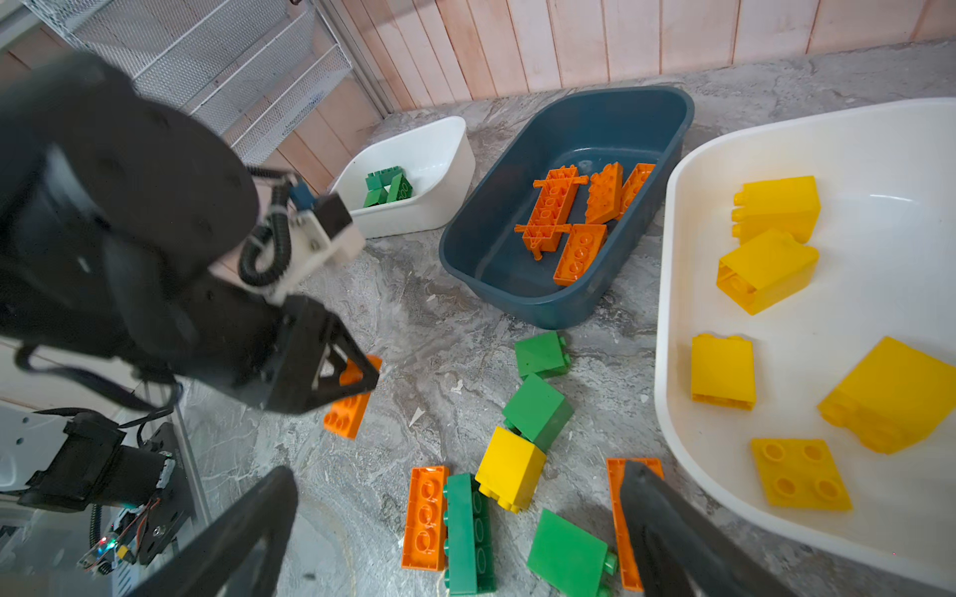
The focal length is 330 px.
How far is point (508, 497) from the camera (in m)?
0.221
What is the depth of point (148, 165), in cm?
11.0
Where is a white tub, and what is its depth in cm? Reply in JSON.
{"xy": [838, 309], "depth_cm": 21.5}
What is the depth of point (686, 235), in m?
0.265
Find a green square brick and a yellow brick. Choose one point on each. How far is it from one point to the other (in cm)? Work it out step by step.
Green square brick: at (536, 411), depth ~ 24.3 cm
Yellow brick: at (513, 463), depth ~ 23.1 cm
Offset in the image plane ~ 3.5 cm
Depth offset = 24.3 - 23.1 = 1.2 cm
Distance = sqrt(offset in the image plane**2 + depth offset**2) = sqrt(3.5**2 + 1.2**2) = 3.7 cm
